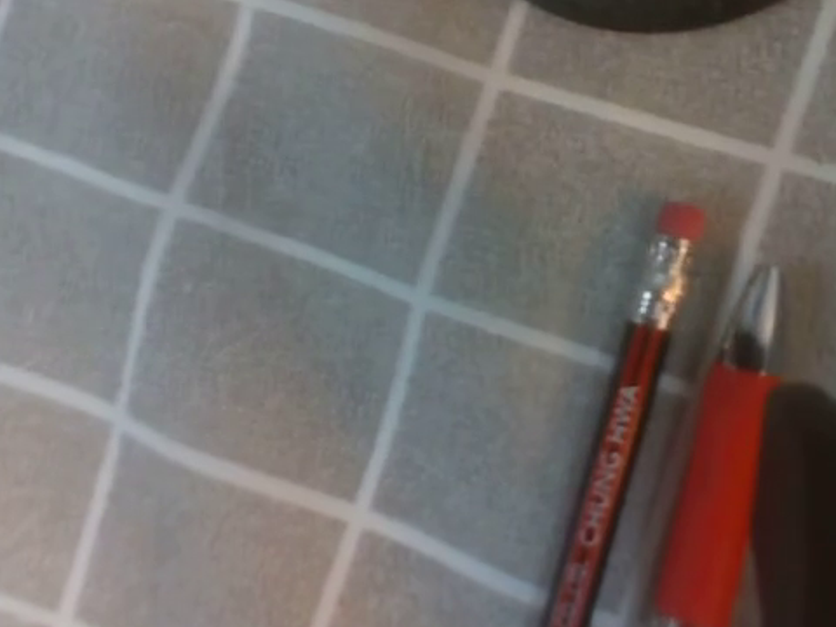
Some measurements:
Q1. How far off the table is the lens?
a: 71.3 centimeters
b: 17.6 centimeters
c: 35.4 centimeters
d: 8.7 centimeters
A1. b

